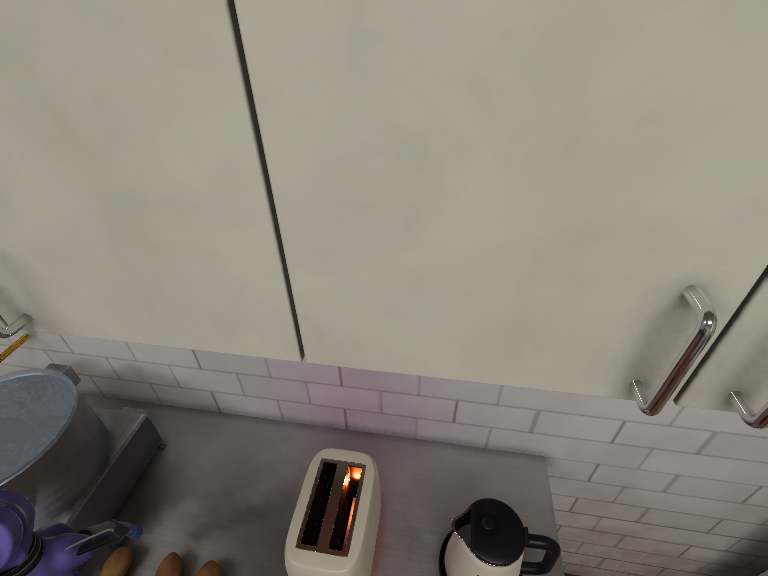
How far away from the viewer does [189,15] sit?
26.3cm

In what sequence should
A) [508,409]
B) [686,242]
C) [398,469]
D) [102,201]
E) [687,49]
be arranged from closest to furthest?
1. [687,49]
2. [686,242]
3. [102,201]
4. [508,409]
5. [398,469]

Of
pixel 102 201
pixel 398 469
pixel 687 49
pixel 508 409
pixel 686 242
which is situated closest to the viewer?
pixel 687 49

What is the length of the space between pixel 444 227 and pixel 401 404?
2.698 ft

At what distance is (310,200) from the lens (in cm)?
33.4

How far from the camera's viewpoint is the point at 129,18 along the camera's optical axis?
0.886 ft

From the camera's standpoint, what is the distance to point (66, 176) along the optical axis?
35.8cm

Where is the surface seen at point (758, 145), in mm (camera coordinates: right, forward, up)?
(240, 258, 91)

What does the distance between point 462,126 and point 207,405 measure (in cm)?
121.3

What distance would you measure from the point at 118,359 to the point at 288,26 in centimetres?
119.2

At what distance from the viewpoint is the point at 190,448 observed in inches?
45.04

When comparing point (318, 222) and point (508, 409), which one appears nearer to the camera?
point (318, 222)

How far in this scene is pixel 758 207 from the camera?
0.922 feet

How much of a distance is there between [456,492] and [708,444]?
2.036 ft

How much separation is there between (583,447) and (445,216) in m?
0.998

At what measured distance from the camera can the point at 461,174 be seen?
0.300 m

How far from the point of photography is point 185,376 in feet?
3.768

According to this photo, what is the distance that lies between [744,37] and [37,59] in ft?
1.528

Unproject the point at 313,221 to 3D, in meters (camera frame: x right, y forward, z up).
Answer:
(-0.061, 0.346, 0.057)

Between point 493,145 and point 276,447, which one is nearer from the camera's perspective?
point 493,145

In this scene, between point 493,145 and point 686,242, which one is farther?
point 686,242

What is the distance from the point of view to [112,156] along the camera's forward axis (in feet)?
1.108

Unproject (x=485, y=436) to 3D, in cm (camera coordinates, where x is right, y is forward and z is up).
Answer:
(27.7, 109.8, -40.6)
